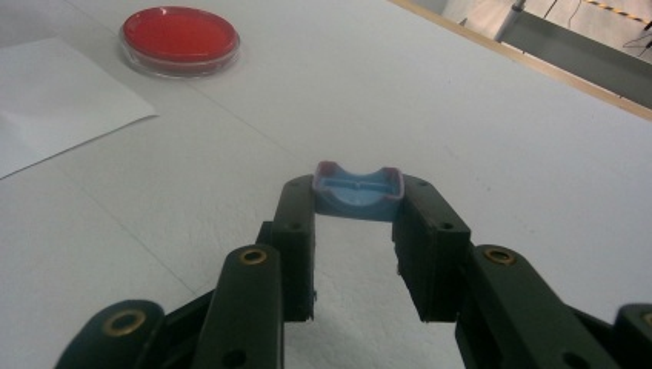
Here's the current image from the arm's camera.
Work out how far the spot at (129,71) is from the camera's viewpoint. 21.8 centimetres.
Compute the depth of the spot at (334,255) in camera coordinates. 15.8 centimetres.
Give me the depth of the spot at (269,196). 17.4 centimetres.
